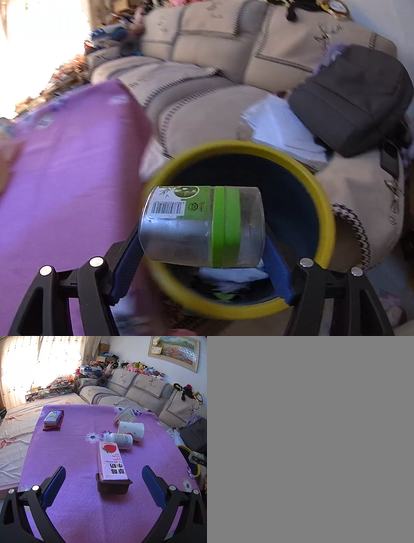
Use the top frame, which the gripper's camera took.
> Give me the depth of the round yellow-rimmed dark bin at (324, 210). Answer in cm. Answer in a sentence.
The round yellow-rimmed dark bin at (324, 210) sits 19.7 cm from the camera.
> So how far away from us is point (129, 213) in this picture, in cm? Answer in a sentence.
The estimated depth of point (129, 213) from the camera is 16.3 cm.
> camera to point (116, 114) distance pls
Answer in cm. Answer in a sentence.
The z-distance from the camera to point (116, 114) is 26.6 cm.
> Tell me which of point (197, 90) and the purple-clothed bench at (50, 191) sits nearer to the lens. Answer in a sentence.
Between the purple-clothed bench at (50, 191) and point (197, 90), the nearer to the camera turns out to be the purple-clothed bench at (50, 191).
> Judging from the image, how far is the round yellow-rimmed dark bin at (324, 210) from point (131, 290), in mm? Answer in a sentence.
Measured point to point, the round yellow-rimmed dark bin at (324, 210) and point (131, 290) are 225 mm apart.
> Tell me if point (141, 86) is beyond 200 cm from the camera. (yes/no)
no
